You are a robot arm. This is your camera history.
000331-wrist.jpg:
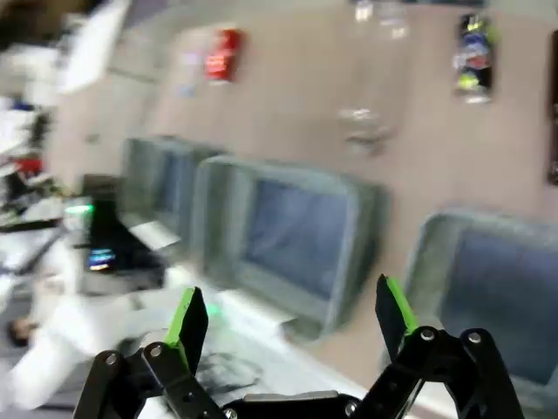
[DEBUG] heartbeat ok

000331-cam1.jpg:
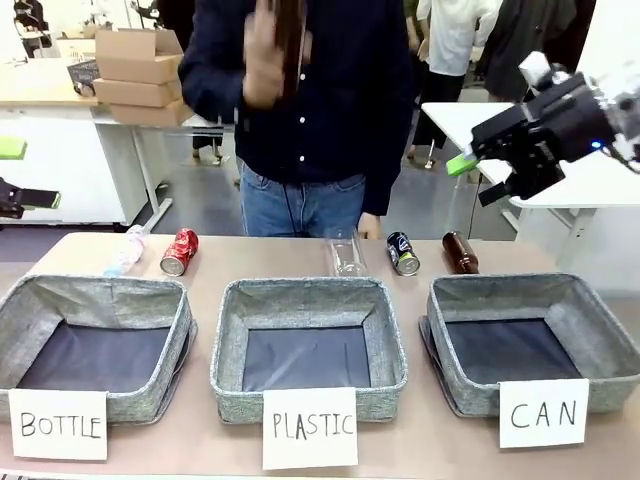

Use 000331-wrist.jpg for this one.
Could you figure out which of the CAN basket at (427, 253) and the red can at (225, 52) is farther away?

the red can

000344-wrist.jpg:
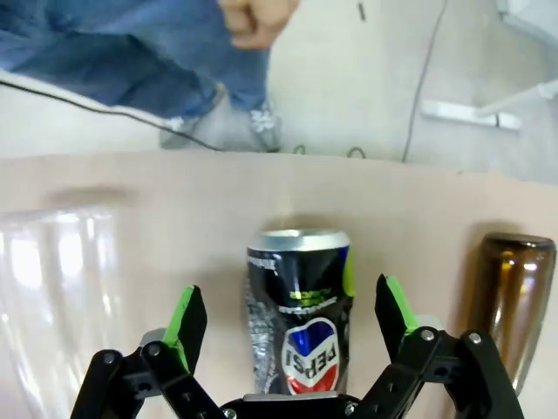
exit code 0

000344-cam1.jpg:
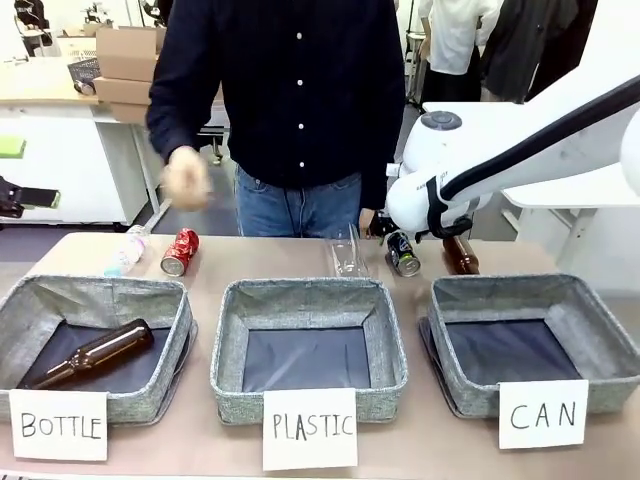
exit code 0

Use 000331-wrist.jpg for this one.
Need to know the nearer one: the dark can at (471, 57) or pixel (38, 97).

the dark can at (471, 57)

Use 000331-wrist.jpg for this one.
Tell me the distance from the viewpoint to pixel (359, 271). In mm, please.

414mm

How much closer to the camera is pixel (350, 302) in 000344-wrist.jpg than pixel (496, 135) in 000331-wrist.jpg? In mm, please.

183mm

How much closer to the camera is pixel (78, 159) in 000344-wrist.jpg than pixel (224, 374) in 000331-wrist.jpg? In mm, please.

661mm

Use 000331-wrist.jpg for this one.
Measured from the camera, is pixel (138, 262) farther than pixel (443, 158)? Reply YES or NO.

YES

